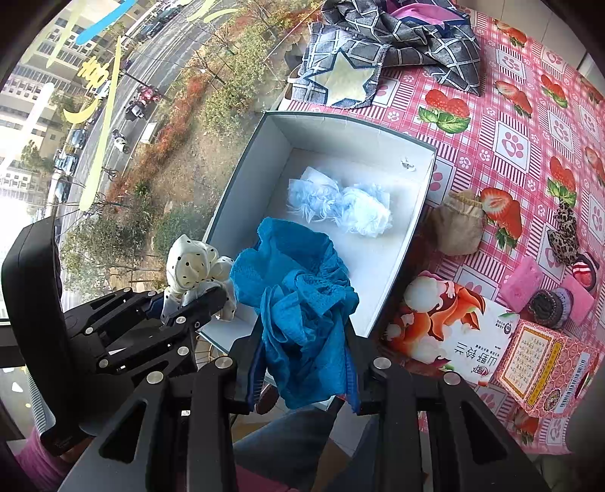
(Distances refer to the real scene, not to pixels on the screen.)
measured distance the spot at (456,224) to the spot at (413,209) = 61 mm.
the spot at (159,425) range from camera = 43 mm.
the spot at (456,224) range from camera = 227 mm.
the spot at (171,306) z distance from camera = 150 mm.
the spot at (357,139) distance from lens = 246 mm.
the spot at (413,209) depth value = 271 mm.
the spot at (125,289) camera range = 153 mm.
